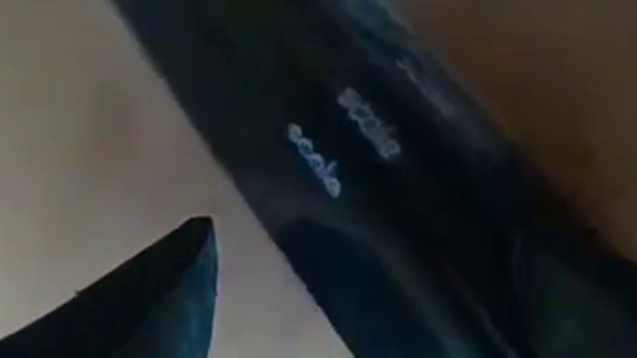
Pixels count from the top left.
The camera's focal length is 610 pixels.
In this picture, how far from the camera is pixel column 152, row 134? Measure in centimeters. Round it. 15 centimeters from the camera.
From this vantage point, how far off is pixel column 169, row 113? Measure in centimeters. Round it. Estimated at 15 centimeters.
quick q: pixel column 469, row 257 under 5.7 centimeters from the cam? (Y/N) N.
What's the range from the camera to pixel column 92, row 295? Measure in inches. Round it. About 3 inches.
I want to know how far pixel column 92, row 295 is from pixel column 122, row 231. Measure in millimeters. About 67 millimeters apart.
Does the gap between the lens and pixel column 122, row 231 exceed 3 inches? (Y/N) Y.
